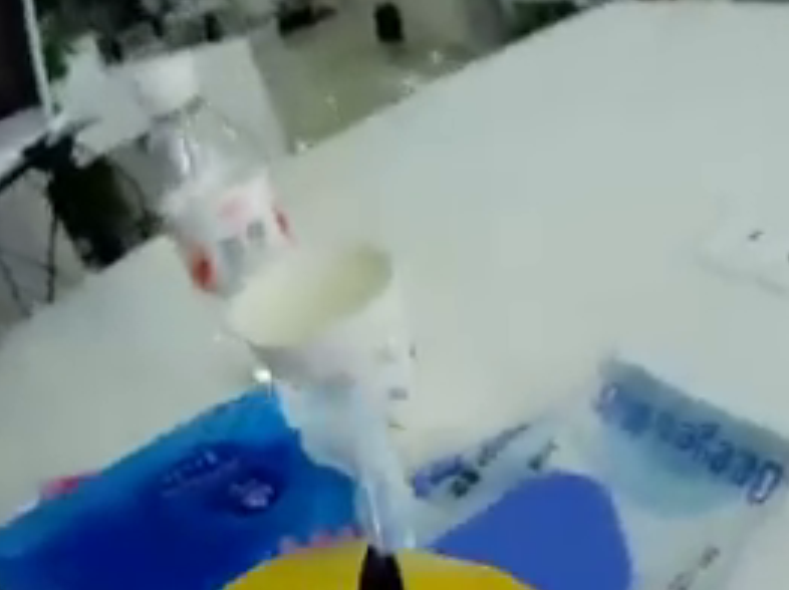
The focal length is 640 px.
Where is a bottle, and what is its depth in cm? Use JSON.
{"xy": [224, 221], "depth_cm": 29.3}
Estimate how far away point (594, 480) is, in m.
0.210
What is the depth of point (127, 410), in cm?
36.1
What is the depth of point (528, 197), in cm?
43.3
